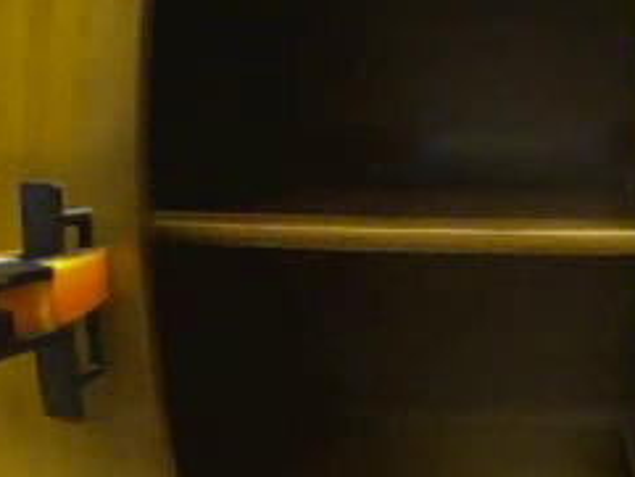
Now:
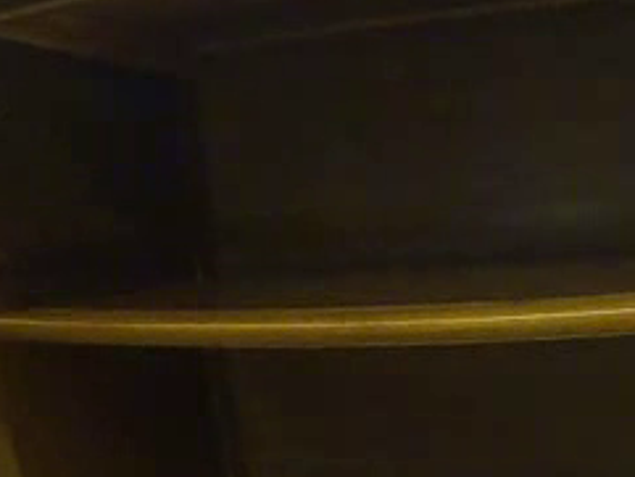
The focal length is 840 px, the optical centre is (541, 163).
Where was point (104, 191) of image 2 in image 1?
hidden
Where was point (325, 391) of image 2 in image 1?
[213, 301]
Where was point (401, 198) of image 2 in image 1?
[299, 124]
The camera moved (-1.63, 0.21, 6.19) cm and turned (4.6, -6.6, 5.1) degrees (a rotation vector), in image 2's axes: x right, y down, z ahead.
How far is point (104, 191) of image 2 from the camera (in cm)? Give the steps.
Match in image 1: hidden, so can't triangulate
Depth ~ 65.7 cm
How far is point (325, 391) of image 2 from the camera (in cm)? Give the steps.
Match in image 1: (213, 301)
Lens distortion: too large to triangulate
Depth ~ 81.9 cm
